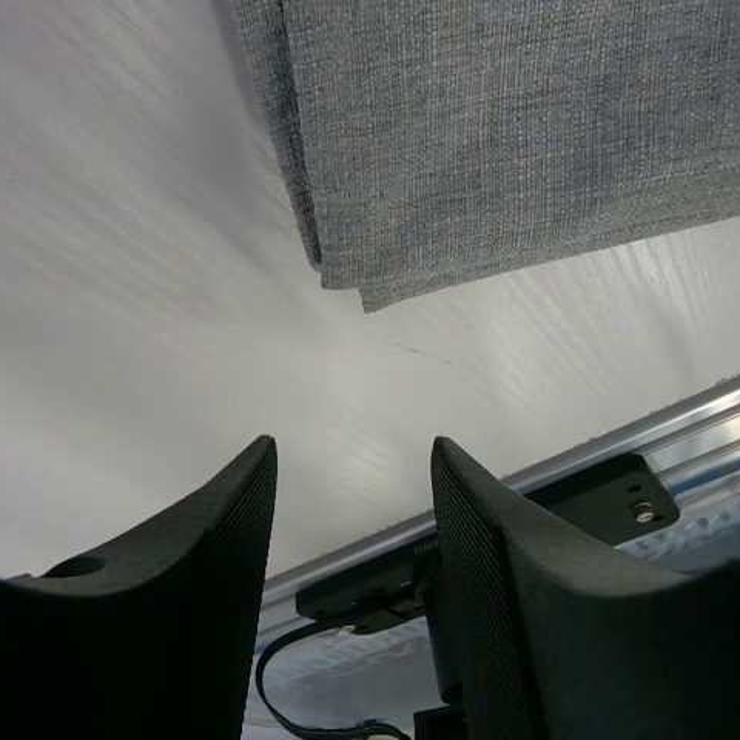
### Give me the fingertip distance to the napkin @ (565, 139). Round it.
Distance is 9 cm.

